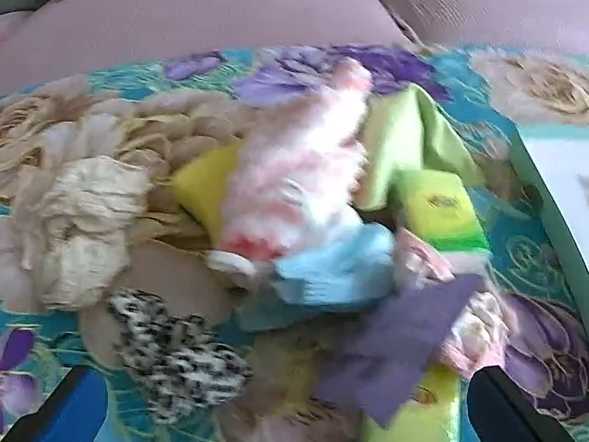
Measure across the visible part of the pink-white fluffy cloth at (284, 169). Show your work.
Actual size ≈ 6.7 cm
Edge pixels: (237, 156), (354, 189)
Apparent size = sqrt((354 - 237)^2 + (189 - 156)^2) = 122 px
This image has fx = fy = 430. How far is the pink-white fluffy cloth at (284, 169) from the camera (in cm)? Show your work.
Depth = focal length * actual size / apparent size = 430 * 6.7 / 122 = 23.6 cm
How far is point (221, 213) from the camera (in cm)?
22.2
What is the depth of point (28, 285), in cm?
26.1
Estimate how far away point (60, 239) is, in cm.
25.8
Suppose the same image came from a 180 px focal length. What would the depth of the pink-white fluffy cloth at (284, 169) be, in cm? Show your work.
Depth = focal length * actual size / apparent size = 180 * 6.7 / 122 = 9.9 cm
